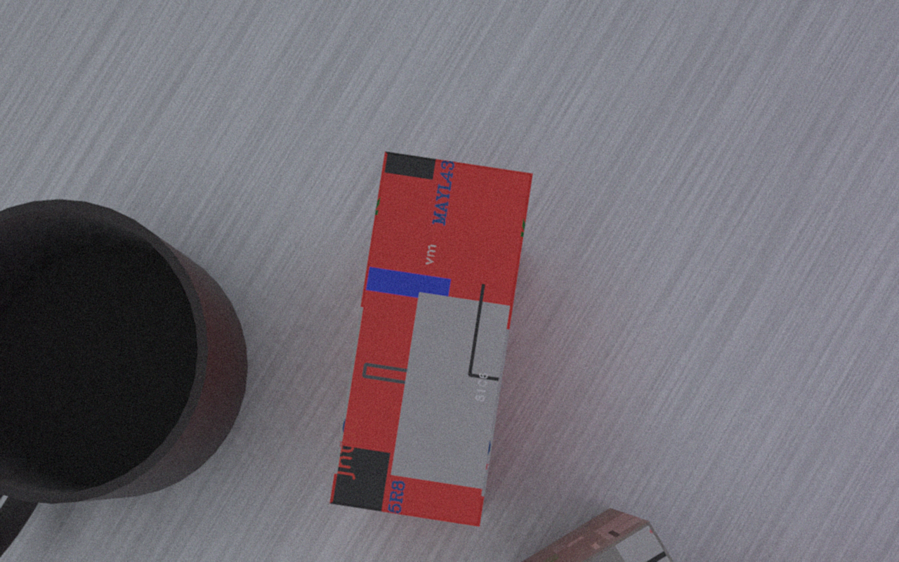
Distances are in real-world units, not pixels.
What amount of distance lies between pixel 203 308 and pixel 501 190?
11.9 cm

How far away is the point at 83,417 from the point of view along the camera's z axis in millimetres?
710

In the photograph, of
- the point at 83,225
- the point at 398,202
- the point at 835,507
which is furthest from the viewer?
the point at 835,507

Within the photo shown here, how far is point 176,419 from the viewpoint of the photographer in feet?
2.327

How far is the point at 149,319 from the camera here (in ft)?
2.337

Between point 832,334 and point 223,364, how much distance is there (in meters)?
0.210

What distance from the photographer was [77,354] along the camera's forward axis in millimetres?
712

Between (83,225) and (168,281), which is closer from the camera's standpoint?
(83,225)

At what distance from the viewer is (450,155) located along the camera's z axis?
72.0 centimetres

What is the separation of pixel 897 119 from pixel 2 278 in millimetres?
306

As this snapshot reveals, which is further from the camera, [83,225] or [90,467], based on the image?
[90,467]

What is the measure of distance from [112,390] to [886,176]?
0.274m

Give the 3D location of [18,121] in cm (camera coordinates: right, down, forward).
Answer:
(-14.9, -5.5, 72.3)

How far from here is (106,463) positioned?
2.324 ft

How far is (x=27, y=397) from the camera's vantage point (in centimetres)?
71.1

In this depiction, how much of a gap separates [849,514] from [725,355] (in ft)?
0.223

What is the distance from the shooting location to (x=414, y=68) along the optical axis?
723mm

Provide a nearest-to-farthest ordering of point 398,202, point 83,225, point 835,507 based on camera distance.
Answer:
point 398,202 < point 83,225 < point 835,507

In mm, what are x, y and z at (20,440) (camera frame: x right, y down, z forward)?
(-146, 54, 709)

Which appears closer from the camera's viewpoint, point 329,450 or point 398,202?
point 398,202

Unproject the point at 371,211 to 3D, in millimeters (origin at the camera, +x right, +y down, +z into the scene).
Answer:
(-27, -24, 718)

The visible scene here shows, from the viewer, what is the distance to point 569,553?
603mm

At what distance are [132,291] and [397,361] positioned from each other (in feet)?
0.666
